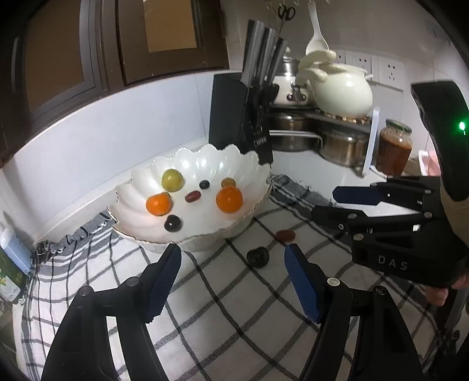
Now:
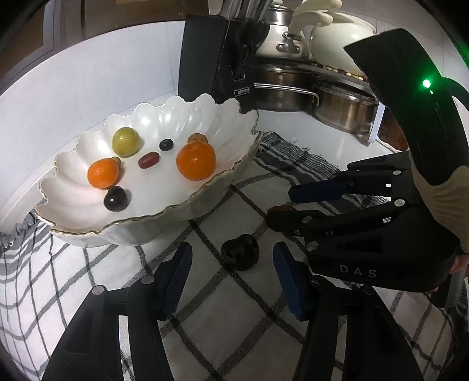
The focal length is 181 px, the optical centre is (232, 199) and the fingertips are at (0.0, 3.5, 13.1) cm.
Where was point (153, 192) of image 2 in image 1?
[199, 220]
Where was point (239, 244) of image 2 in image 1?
[257, 253]
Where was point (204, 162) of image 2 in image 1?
[235, 201]
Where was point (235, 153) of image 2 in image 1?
[255, 195]
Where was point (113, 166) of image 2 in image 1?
[167, 200]
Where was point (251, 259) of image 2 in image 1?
[263, 262]
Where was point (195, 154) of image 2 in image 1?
[229, 196]
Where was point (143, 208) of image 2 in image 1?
[195, 230]
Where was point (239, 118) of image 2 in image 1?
[258, 168]
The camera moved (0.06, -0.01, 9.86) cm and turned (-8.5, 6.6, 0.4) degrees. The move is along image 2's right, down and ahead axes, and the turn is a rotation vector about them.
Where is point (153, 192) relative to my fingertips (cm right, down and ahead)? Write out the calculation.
Match in image 1: (199, 220)
Lens distortion: too large to triangulate
Depth by eye ~ 19.3 cm
Right of the camera ~ -9.1 cm
Down from the camera ~ -0.8 cm
Offset = (right, down, depth) - fingertips = (-9.1, -0.8, 19.3) - (0.0, 3.5, 13.1) = (-9.1, -4.3, 6.2) cm
If I closed now, would that point be between the fingertips? no
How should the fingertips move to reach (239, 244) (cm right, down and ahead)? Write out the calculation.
Match in image 1: (257, 253)
Lens distortion: too large to triangulate
Depth by eye ~ 13.0 cm
Right of the camera = (x - centre x) * depth / focal length = (239 - 232) * 13.0 / 181 = 0.5 cm
Down from the camera = (y - centre y) * depth / focal length = (244 - 199) * 13.0 / 181 = 3.2 cm
Offset = (right, down, depth) - fingertips = (0.5, 3.2, 13.0) - (0.0, 3.5, 13.1) = (0.5, -0.3, -0.1) cm
If I closed now, would that point be between the fingertips? yes
